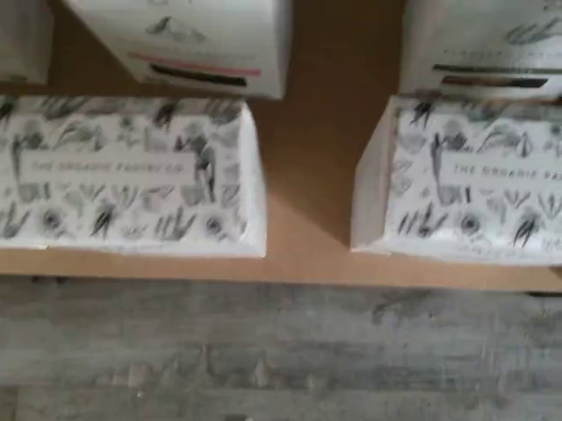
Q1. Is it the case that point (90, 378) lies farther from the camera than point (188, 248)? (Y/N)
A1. Y

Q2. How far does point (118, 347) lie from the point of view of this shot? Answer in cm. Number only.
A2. 47.2

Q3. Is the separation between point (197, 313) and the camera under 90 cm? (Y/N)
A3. Y

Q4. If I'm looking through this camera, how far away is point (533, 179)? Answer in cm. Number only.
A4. 22.5

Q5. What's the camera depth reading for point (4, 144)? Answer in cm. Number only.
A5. 23.4

